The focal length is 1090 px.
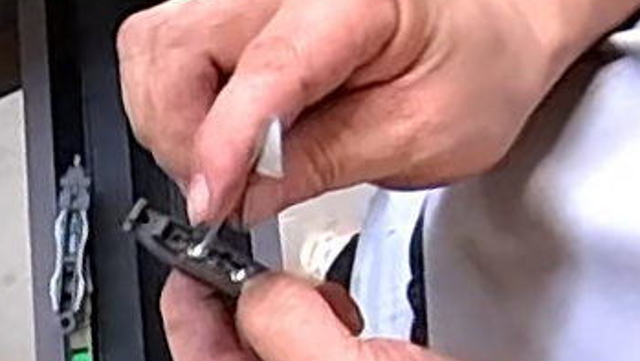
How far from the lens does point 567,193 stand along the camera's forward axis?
0.383 metres

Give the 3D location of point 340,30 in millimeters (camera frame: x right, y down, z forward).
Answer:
(5, -41, 307)

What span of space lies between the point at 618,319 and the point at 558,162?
62 mm

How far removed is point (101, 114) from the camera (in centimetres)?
61.4

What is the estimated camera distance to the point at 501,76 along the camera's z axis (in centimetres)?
34.4

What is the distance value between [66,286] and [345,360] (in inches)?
11.67

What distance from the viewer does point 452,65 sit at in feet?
1.078

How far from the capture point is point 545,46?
37.4 cm

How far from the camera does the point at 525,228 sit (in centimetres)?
40.6

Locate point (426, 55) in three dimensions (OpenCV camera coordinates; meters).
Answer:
(0.030, -0.036, 0.326)

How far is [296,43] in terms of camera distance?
304 millimetres

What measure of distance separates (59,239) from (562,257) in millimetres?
292

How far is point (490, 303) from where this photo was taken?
428 mm

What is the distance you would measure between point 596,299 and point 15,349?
1.220m

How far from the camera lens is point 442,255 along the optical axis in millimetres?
463

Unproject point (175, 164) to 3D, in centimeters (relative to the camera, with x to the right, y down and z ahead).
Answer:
(-4.2, -0.5, 31.4)
